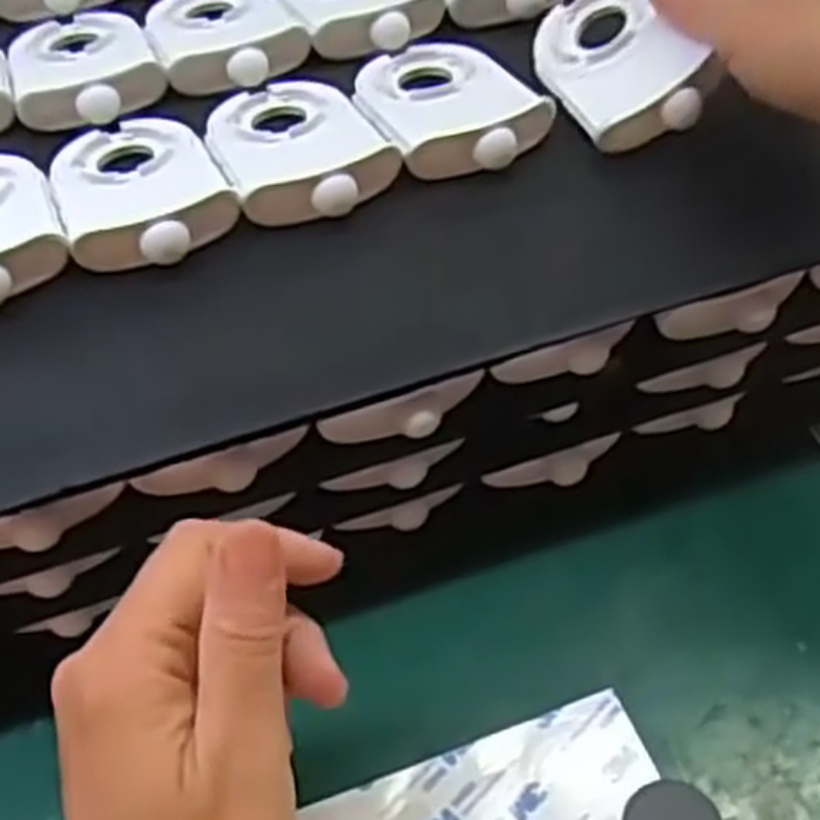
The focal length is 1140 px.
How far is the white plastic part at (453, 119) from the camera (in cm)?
43.3
